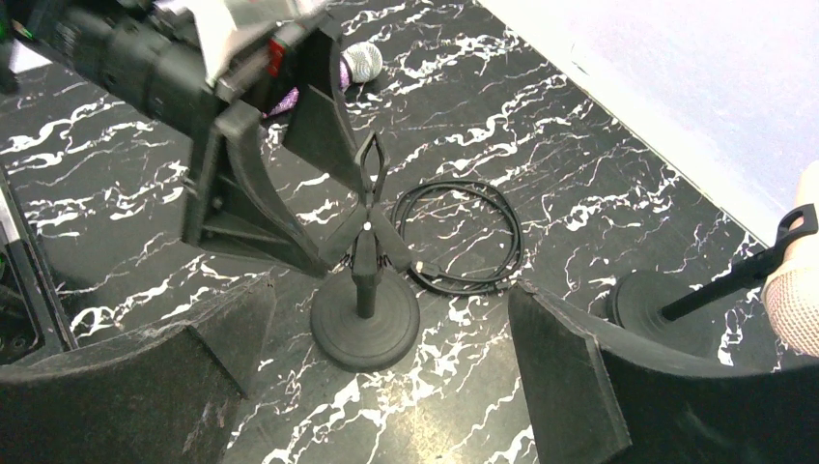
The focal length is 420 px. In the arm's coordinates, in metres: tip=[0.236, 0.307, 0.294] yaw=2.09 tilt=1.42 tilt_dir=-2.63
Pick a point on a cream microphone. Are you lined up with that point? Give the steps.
Cream microphone: pixel (797, 291)
Spot straight below the gripper: (374, 411)
Gap right in the picture ≈ 0.226 m
Gap up in the picture ≈ 0.027 m
Picture right, in the arm's axes = (cos(yaw), sin(yaw)) = (cos(2.09), sin(2.09)) = (-0.496, 0.868)
Picture up, in the arm's axes = (-sin(yaw), cos(yaw)) = (-0.868, -0.496)
Move = gap right · picture right + gap up · picture up = 0.226 · (-0.496, 0.868) + 0.027 · (-0.868, -0.496) = (-0.136, 0.183) m
Goal = tip + move = (0.236, 0.307) + (-0.136, 0.183) = (0.100, 0.490) m
Length of the move = √((-0.136)² + 0.183²) = 0.228 m
Lined up (within 0.02 m)? 0.228 ≥ 0.02, so no
